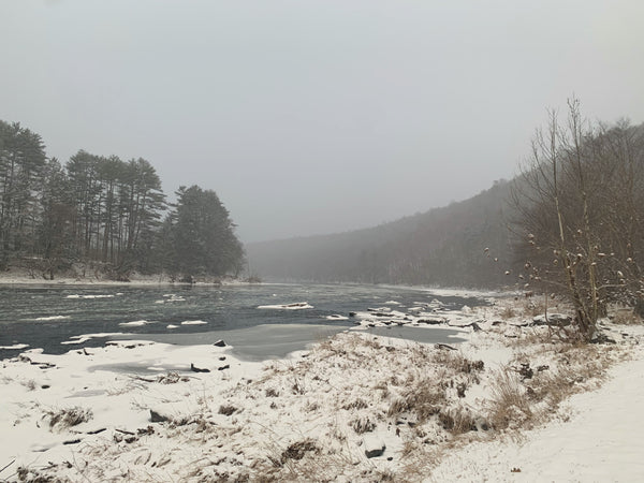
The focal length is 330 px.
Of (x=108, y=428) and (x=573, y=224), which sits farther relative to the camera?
(x=573, y=224)

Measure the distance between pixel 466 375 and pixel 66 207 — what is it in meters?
59.7

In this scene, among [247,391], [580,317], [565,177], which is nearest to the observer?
[247,391]

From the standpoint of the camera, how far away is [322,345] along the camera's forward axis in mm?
13578

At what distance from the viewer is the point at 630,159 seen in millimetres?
14094

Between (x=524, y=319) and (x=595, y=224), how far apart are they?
755cm

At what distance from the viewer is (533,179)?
13422 mm

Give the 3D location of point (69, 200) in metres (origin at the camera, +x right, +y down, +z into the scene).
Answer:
(-39.60, -6.47, 51.56)

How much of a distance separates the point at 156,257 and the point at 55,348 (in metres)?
54.2

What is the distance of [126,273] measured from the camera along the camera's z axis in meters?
55.4

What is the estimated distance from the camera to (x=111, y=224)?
62.3 meters

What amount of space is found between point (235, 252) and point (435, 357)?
71.9m

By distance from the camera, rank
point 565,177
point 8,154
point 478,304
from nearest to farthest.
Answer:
point 565,177 → point 478,304 → point 8,154

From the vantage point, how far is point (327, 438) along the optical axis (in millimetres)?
6105

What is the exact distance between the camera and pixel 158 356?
40.7ft

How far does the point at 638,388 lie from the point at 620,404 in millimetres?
929

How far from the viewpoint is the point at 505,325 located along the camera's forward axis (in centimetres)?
1850

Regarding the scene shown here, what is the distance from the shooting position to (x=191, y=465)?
539 centimetres

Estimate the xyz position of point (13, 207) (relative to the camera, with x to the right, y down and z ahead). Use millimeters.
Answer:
(-43420, -4757, 46312)

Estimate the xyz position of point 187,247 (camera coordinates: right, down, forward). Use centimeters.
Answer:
(-2714, 119, 6631)

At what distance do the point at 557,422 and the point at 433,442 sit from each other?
6.84 feet

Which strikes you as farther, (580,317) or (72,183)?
(72,183)
